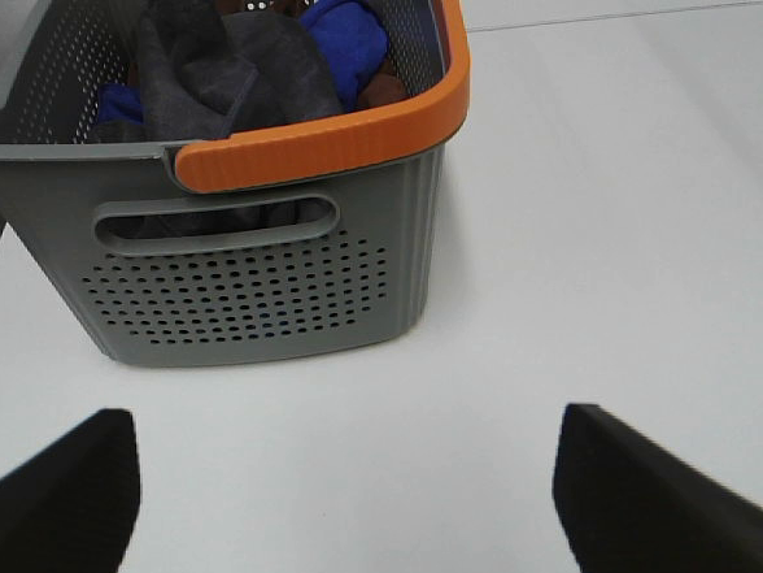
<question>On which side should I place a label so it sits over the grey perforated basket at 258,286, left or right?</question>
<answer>left</answer>
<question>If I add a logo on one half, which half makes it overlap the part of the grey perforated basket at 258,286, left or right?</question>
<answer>left</answer>
